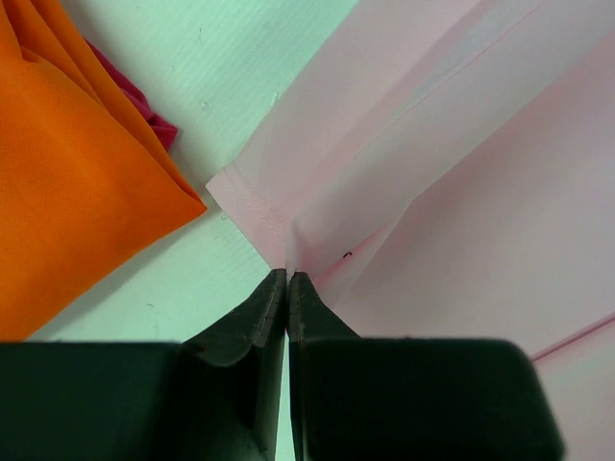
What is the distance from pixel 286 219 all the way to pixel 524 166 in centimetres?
12.6

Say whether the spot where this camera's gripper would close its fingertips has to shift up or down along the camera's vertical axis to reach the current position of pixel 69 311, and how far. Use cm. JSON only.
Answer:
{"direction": "down", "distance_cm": 3.7}

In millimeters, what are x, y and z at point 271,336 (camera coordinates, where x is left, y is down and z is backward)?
(8, 26, -96)

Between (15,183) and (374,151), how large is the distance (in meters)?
0.172

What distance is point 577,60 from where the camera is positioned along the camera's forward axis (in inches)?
6.72

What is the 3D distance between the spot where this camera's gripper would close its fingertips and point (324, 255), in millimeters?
57

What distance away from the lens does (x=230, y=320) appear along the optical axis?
9.4 centimetres

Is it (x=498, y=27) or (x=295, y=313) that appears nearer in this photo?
(x=295, y=313)

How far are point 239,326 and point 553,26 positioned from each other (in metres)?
0.192

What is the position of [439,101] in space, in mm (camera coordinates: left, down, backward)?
(-68, -68, -187)

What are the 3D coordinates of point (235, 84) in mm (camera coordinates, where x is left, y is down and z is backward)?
(38, -85, -209)

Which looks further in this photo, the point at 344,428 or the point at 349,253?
the point at 349,253

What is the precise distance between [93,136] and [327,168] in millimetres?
115

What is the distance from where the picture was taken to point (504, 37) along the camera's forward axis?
0.175 metres

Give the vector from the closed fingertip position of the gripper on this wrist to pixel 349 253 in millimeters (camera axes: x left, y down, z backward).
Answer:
(-30, -8, -55)

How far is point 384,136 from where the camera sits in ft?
0.643

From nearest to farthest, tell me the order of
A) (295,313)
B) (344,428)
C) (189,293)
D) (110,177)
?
(344,428), (295,313), (110,177), (189,293)

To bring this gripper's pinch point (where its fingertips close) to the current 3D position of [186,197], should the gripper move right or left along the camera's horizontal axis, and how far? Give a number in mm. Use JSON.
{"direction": "left", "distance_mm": 54}

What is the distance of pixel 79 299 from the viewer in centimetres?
26.2

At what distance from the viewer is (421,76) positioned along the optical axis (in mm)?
187

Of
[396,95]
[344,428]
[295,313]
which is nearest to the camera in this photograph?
[344,428]

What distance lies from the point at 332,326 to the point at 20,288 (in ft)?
0.571

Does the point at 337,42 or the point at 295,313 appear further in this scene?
the point at 337,42

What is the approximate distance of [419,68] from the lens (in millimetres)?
187

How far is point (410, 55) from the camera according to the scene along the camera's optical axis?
7.34 inches

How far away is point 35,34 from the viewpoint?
6.89 inches

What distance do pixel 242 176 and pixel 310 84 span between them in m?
0.064
